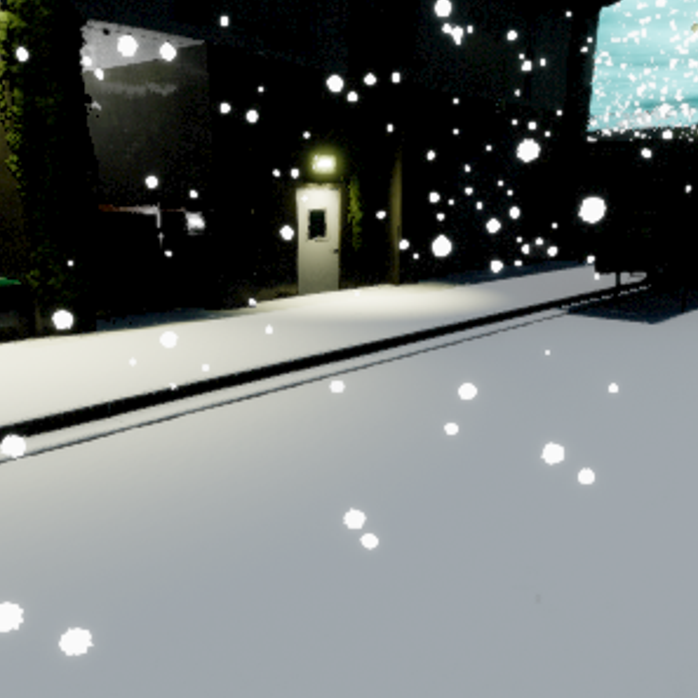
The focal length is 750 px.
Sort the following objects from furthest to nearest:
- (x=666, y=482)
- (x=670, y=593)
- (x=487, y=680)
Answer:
(x=666, y=482), (x=670, y=593), (x=487, y=680)

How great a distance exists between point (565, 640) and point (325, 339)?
8.70 metres

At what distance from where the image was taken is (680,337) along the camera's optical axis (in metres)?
14.5

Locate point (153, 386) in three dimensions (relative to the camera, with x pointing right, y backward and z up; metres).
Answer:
(-2.41, -9.34, -0.52)

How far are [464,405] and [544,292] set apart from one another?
10.1 metres

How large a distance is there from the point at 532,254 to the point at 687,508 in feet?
69.6

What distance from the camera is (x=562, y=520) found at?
6.11 metres

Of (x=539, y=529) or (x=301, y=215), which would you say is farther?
(x=301, y=215)

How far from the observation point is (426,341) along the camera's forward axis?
44.3ft

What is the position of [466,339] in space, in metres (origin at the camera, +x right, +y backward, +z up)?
(2.17, -14.02, 0.09)

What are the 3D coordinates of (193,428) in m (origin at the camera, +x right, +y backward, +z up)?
(-1.78, -8.61, -0.96)

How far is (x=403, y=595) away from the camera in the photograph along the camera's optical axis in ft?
16.1

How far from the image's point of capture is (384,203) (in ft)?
66.0

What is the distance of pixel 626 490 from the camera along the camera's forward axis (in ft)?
22.3

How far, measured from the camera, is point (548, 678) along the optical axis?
400 centimetres

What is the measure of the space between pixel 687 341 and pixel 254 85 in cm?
998

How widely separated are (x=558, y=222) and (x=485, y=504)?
2287 centimetres

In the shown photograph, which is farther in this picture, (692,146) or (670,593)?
(692,146)

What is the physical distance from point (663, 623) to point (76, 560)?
4.09m

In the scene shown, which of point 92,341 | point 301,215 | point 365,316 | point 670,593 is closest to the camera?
point 670,593

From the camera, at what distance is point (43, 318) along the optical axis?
1270 cm

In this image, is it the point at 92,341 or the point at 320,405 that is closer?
the point at 320,405

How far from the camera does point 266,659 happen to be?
417 centimetres
